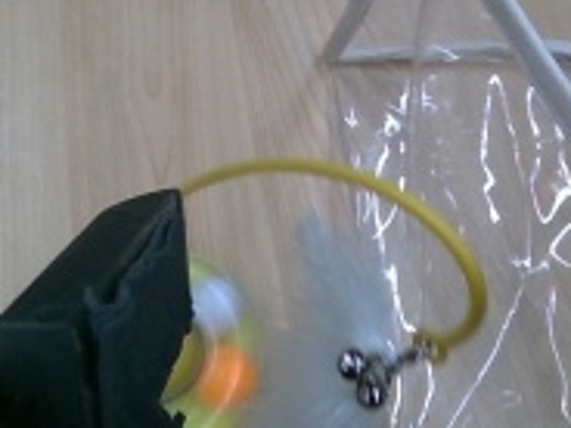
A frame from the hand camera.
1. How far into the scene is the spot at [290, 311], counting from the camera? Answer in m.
About 0.330 m
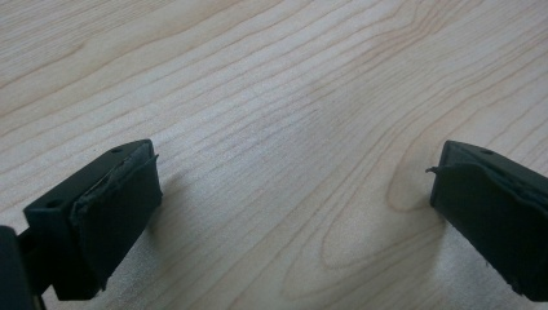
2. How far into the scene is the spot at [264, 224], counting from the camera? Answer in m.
About 0.095 m
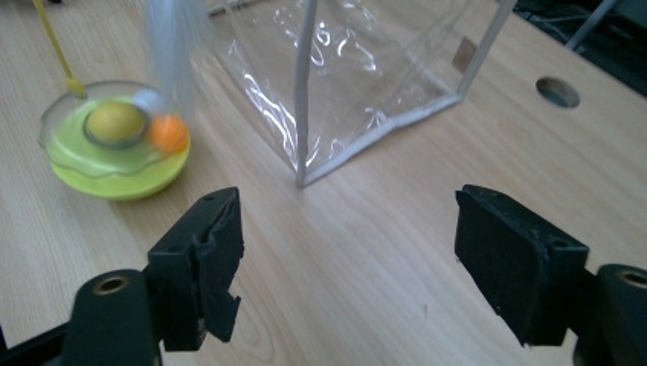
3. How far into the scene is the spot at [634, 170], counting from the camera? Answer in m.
About 0.319 m
